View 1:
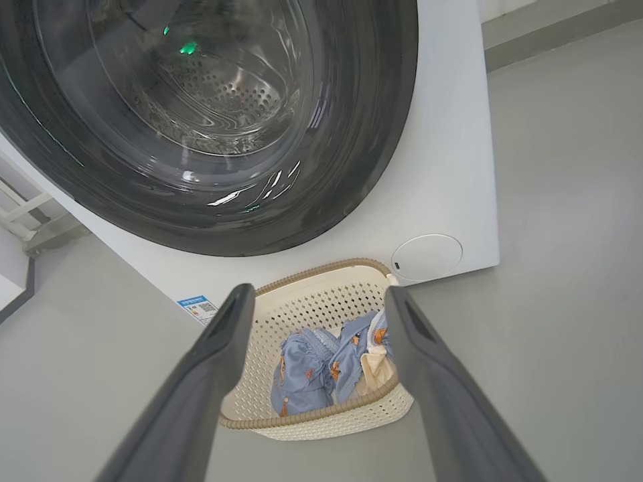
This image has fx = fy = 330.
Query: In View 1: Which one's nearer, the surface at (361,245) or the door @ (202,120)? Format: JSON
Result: {"result": "door @ (202,120)"}
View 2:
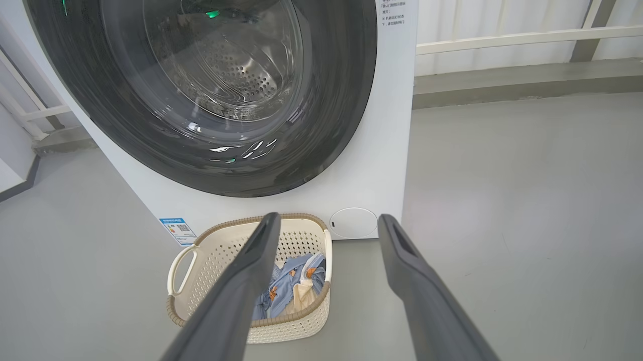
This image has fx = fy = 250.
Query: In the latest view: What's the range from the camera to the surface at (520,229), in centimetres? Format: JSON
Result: {"result_cm": 56.0}
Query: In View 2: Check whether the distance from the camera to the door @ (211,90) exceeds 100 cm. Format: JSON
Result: {"result": false}
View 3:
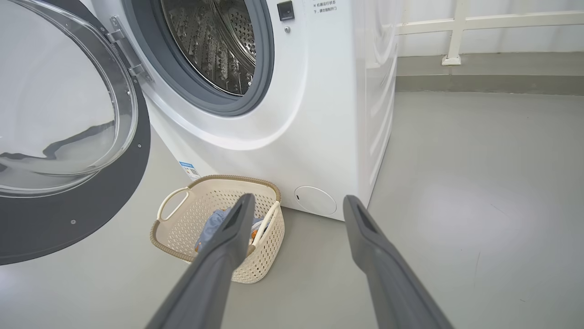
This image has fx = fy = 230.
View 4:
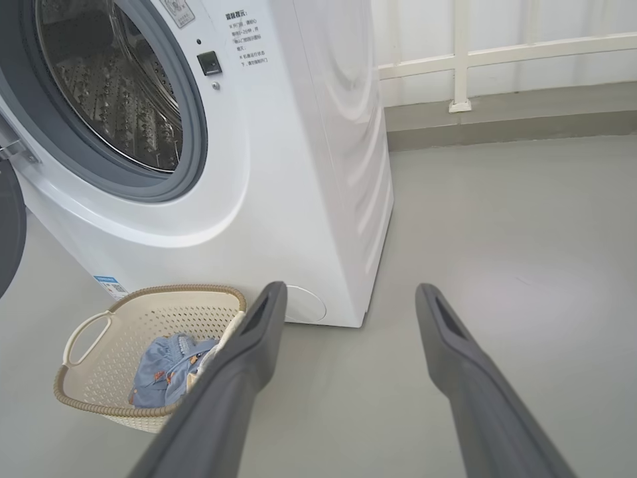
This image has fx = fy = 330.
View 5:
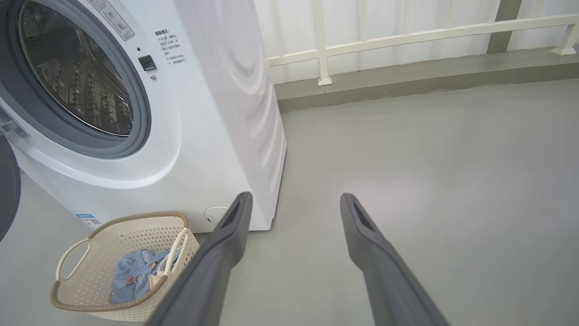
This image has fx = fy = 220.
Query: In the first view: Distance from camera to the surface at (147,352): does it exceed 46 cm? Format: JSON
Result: {"result": true}
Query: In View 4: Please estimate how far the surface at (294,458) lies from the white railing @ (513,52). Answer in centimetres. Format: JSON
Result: {"result_cm": 115.4}
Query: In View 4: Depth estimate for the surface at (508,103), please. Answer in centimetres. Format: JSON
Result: {"result_cm": 103.5}
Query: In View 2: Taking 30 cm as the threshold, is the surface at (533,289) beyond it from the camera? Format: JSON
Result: {"result": true}
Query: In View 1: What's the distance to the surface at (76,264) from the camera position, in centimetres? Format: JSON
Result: {"result_cm": 131.0}
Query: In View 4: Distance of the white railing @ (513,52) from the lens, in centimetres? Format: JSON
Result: {"result_cm": 92.4}
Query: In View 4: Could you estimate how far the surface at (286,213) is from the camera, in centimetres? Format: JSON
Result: {"result_cm": 43.4}
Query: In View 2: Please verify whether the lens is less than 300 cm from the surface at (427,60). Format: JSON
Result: {"result": true}
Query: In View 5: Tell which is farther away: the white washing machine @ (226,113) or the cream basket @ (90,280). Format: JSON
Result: {"result": "cream basket"}
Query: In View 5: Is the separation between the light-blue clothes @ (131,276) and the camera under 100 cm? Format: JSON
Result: {"result": true}
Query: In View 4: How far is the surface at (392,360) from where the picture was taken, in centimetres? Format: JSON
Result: {"result_cm": 52.3}
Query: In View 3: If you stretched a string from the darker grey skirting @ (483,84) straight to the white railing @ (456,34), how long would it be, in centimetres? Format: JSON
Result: {"result_cm": 22.5}
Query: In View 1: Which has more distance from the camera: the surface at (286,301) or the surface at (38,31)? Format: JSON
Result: {"result": "surface at (286,301)"}
